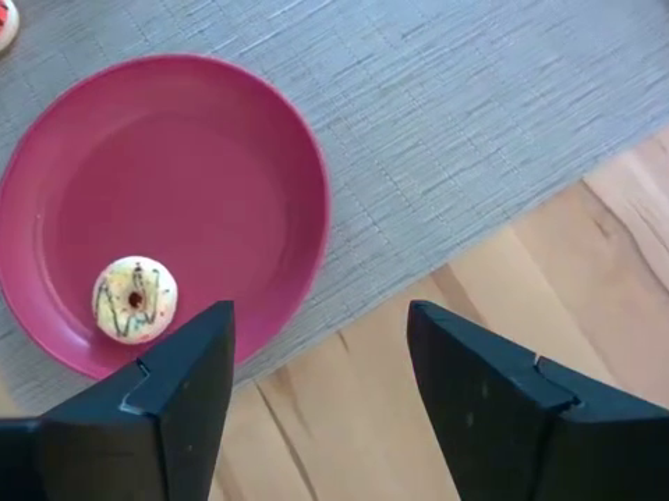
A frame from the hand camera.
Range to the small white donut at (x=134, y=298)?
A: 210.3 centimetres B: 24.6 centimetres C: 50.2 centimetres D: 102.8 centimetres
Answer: B: 24.6 centimetres
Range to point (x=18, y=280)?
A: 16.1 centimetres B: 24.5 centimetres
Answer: B: 24.5 centimetres
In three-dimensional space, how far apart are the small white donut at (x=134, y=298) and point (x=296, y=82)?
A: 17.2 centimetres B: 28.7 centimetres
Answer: A: 17.2 centimetres
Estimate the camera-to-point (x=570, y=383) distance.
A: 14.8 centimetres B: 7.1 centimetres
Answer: B: 7.1 centimetres
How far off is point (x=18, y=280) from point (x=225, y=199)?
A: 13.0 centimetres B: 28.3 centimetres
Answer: A: 13.0 centimetres
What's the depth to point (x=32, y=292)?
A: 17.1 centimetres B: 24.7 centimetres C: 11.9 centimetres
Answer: B: 24.7 centimetres
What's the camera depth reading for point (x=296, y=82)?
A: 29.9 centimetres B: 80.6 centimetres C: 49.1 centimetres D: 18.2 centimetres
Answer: A: 29.9 centimetres
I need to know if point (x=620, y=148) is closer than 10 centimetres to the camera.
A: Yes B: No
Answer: B: No
